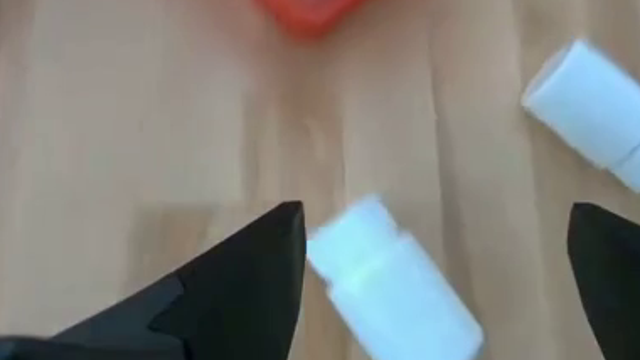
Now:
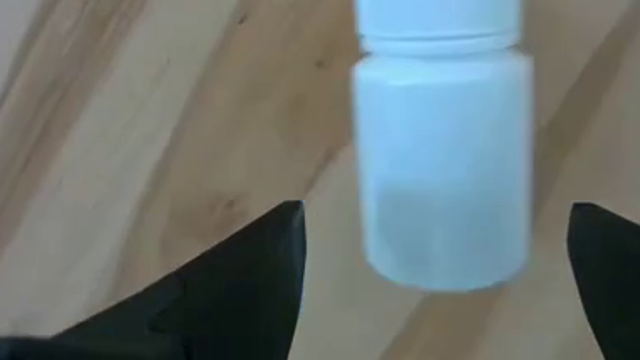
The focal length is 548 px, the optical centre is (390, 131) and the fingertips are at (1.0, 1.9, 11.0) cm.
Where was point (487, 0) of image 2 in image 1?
[371, 216]
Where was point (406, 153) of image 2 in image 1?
[382, 315]
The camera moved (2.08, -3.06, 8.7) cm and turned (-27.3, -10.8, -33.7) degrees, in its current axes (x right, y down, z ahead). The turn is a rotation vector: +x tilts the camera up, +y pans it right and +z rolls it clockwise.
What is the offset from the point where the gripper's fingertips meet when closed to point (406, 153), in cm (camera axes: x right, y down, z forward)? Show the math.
Same point in image 1: (382, 315)
Lens distortion: small
Without the rotation = (382, 315) rotated by (27.3, 10.8, 33.7) degrees = (457, 57)
Disparity in y = 57 - 153 = -96 px
Pixels from centre = 57 - 131 = -74 px
Depth = (focal length × move down - pixels from centre × move ahead) / disparity = (548 × (-3.06) - (-74) × 8.7) / (-96) = (-1676.88 - (-643.8)) / (-96) = -1033.08 / (-96) = 10.8 cm
Right of the camera = (x - centre x) × depth / focal length = (406 - 390) × 10.8 / 548 = 0.3 cm
Down from the camera = (y - centre y) × depth / focal length = (153 - 131) × 10.8 / 548 = 0.4 cm
From the fingertips = (right, down, depth) - fingertips = (0.3, 0.4, 10.8) - (1.0, 1.9, 11.0) = (-0.7, -1.5, -0.2) cm
Between the fingers? maybe
